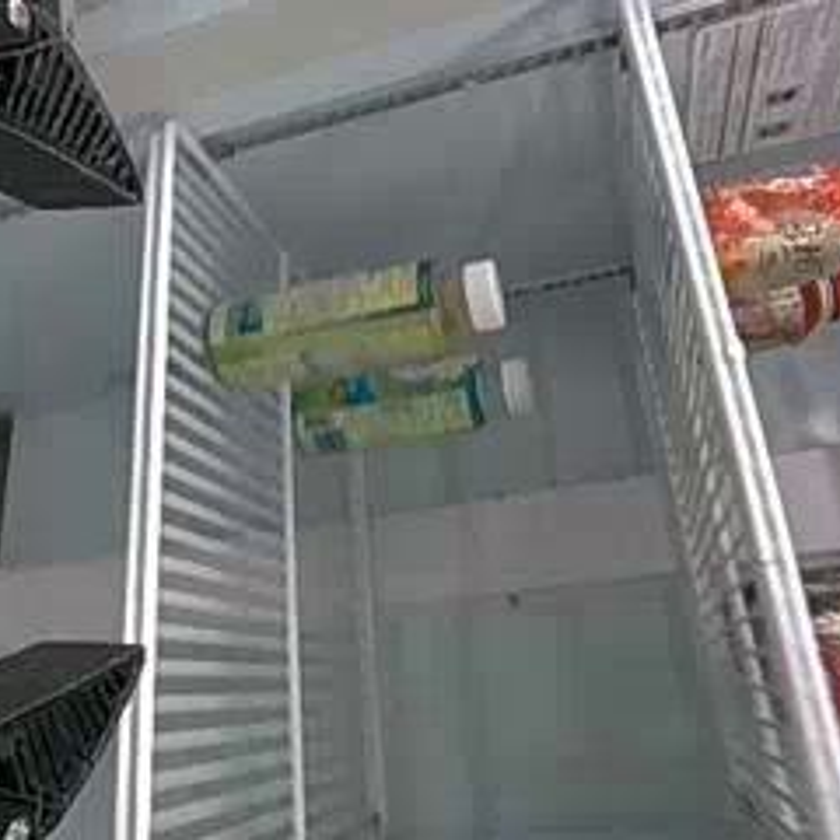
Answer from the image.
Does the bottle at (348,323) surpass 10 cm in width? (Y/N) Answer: N
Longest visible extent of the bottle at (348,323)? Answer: 17.7 cm
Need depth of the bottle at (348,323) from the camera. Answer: 44.4 cm
